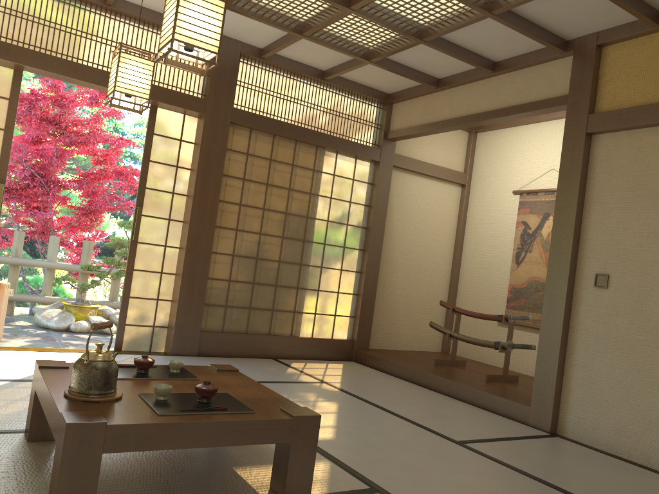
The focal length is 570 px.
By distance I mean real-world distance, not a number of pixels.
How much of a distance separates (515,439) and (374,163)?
3.49 metres

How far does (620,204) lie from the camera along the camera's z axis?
13.2 feet

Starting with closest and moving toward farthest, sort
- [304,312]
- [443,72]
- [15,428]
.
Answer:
[15,428] → [443,72] → [304,312]

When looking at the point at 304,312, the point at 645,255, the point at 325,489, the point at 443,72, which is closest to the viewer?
the point at 325,489

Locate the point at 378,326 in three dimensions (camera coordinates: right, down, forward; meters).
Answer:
(0.55, 0.91, 6.51)

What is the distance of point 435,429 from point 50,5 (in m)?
4.41

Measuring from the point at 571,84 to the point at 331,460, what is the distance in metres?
3.33

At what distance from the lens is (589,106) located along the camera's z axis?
13.9 ft

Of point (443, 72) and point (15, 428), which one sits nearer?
point (15, 428)

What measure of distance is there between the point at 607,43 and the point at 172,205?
12.6 feet

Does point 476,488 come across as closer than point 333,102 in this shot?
Yes

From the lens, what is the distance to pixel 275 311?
19.1 ft

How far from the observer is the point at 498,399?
15.1ft

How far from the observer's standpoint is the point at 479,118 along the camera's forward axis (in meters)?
5.21

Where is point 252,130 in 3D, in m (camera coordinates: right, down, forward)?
(-0.76, -1.14, 5.61)

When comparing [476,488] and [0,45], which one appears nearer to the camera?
[476,488]

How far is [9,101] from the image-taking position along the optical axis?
4.57 metres

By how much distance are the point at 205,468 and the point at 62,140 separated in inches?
249

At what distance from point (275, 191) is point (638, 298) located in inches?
133

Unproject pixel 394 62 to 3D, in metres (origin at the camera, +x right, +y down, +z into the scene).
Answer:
(0.61, -1.74, 5.38)

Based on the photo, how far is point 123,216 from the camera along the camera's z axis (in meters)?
11.0

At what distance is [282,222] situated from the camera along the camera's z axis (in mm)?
5823

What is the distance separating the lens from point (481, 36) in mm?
4608
